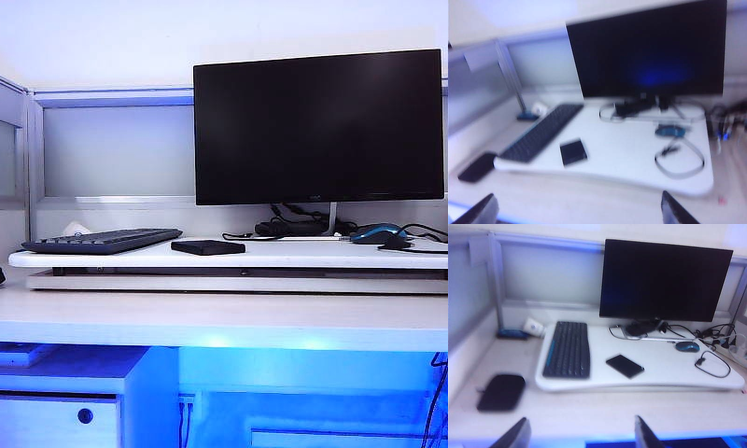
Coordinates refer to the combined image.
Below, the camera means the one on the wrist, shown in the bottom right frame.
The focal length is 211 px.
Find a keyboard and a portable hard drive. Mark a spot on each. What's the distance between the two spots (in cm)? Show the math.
Keyboard: pixel (567, 349), depth ≈ 78.1 cm
Portable hard drive: pixel (624, 366), depth ≈ 73.7 cm
Offset across the image ≈ 21.3 cm
Depth offset = 78.1 − 73.7 = 4.4 cm
Distance = √(offset across the image² + depth offset²) = √(21.3² + 4.4²) = 21.7 cm
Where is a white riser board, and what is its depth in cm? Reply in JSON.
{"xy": [658, 380], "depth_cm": 70.2}
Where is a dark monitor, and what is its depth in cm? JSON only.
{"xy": [665, 280], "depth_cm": 90.3}
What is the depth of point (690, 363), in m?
0.824
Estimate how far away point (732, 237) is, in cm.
100.7
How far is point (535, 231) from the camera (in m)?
0.886
